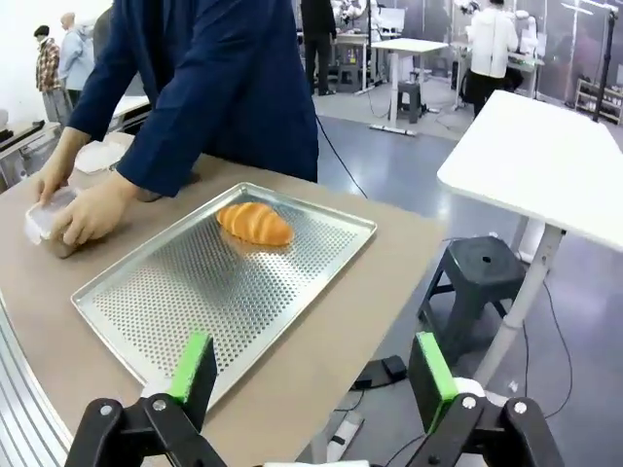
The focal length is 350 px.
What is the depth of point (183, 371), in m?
0.10
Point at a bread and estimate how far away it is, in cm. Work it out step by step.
Position in the image: (254, 223)
Endpoints: (249, 242), (262, 203)
Apparent size = √((262 − 249)² + (242 − 203)²) = 41 px
Real size ≈ 6.5 cm
Distance from the camera = focal length × real size / apparent size = 350 × 6.5 / 41 = 55.5 cm
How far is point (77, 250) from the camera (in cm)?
56.0
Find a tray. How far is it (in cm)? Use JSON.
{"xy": [196, 277], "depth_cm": 49.4}
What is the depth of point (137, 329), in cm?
41.6
